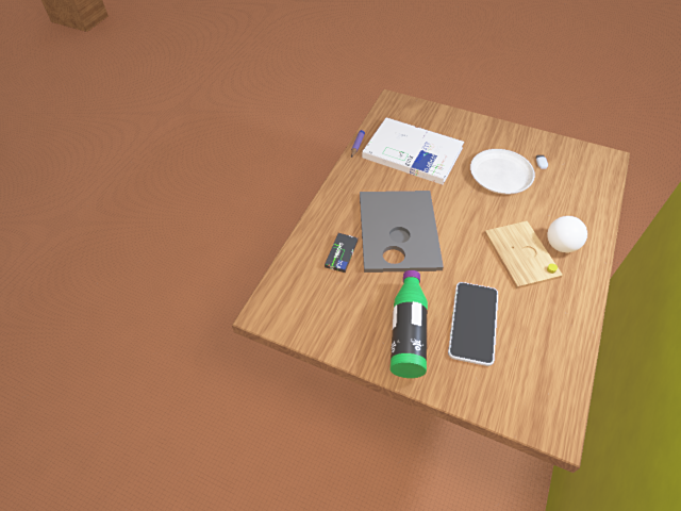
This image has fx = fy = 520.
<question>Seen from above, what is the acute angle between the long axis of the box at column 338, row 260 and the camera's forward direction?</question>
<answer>19°</answer>
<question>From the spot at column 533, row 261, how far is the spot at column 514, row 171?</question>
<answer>237 mm</answer>
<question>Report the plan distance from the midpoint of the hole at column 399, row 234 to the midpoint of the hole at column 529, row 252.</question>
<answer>239 mm</answer>
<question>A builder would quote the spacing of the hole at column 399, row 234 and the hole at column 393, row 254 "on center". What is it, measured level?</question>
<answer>49 mm</answer>
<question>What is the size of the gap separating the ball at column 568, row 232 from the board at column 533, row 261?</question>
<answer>11 mm</answer>
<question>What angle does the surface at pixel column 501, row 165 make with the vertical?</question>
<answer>90°</answer>
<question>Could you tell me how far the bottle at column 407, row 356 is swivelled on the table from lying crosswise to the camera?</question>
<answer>84°</answer>
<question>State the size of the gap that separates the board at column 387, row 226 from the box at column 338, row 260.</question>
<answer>8 mm</answer>
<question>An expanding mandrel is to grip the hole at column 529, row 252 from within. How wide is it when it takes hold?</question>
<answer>28 mm</answer>
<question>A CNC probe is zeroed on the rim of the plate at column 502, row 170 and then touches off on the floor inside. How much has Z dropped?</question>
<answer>14 mm</answer>
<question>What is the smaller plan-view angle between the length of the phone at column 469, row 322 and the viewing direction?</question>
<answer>13°</answer>
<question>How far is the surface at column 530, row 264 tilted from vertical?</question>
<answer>90°</answer>
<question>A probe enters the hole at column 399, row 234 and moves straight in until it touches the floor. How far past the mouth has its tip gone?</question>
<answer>10 mm</answer>
